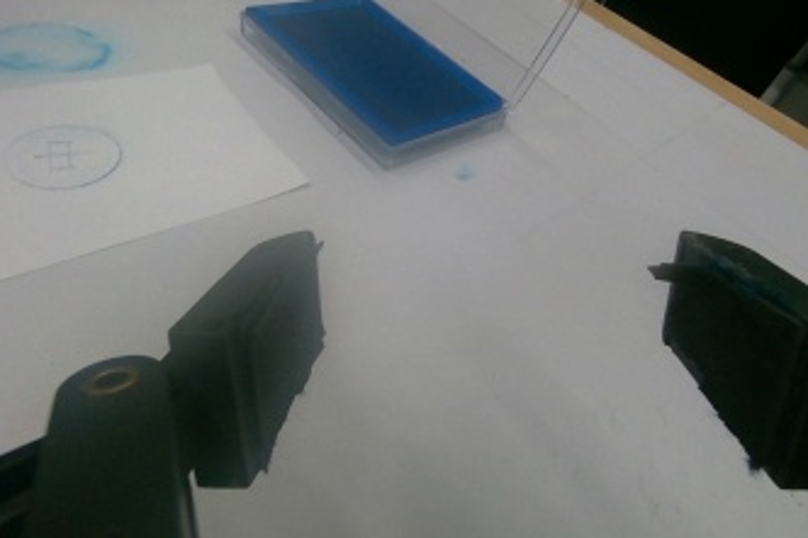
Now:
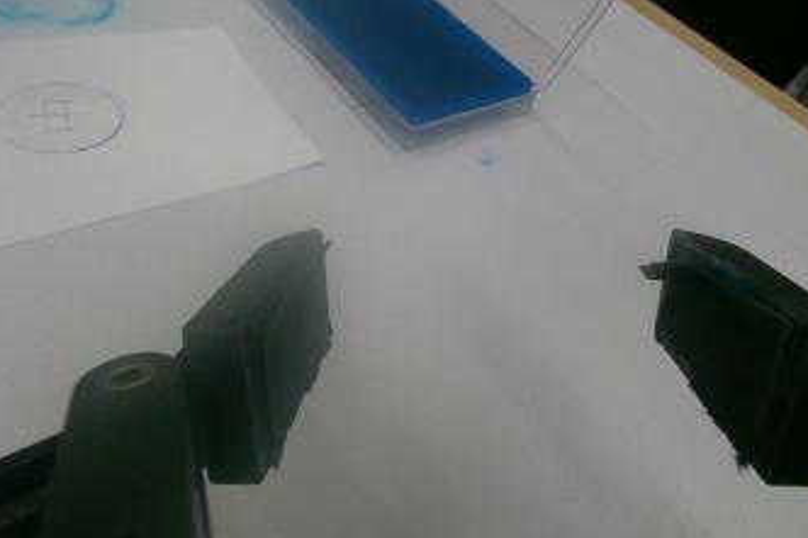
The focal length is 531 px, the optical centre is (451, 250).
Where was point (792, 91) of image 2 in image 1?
[771, 93]
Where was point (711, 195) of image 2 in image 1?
[680, 196]
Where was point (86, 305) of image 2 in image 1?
[94, 325]
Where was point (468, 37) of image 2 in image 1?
[441, 61]
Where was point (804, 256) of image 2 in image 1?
[771, 249]
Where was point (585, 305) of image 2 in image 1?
[559, 304]
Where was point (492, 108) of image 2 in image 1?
[466, 126]
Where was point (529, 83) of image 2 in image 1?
[500, 101]
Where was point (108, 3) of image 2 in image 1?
[104, 50]
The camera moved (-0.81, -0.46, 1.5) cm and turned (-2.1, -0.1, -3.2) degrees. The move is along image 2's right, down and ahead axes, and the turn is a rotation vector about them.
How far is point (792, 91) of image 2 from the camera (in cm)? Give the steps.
Match in image 1: (771, 93)
Lens distortion: small
Corrected for the turn = (771, 93) rotated by (2.1, 0.1, 3.2) degrees = (785, 90)
Shift in x = 785 − 792 = -7 px, too small to triangulate
Depth by eye ≈ 149.2 cm
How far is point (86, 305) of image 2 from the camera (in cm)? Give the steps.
Match in image 1: (94, 325)
Lens distortion: small
Corrected for the turn = (94, 325) rotated by (2.1, 0.1, 3.2) degrees = (94, 285)
Shift in y = 285 − 305 = -20 px
Pixels from centre = 285 − 250 = 35 px
Depth = (focal length × move down − pixels from centre × move ahead) / shift = (531 × (-0.46) − 35 × 1.5) / (-20) = (-244.26 − 52.5) / (-20) = -296.76 / (-20) = 14.8 cm
